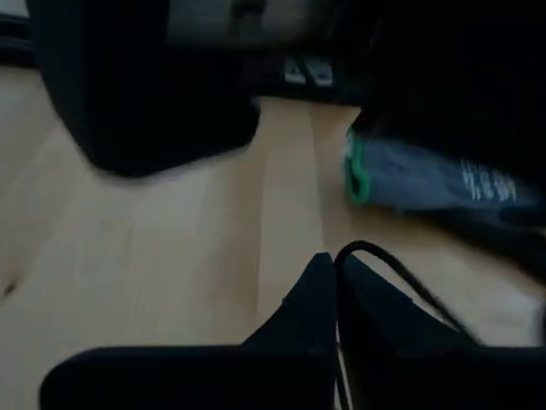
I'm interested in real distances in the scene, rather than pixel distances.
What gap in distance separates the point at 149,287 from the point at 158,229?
1.77 inches

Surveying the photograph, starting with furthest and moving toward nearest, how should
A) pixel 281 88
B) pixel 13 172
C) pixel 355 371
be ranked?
pixel 281 88 → pixel 13 172 → pixel 355 371

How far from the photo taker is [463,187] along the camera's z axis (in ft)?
0.917

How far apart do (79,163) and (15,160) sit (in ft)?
0.144

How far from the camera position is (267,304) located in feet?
0.714

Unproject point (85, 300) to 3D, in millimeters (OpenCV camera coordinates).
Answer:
(-103, 52, 210)

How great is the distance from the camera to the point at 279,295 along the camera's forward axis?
8.77 inches

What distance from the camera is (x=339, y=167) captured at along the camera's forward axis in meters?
0.317

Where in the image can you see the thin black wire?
(407, 278)

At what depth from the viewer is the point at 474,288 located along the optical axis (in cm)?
23.8

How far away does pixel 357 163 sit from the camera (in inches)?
10.66

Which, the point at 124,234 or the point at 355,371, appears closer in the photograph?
the point at 355,371

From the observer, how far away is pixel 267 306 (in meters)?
0.217

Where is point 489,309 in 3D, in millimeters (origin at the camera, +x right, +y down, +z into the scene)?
(141, 68, 228)

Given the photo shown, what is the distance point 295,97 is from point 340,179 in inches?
5.07

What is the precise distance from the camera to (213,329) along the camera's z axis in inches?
8.02

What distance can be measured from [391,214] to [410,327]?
23.1 cm

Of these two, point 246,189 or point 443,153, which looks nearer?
point 443,153
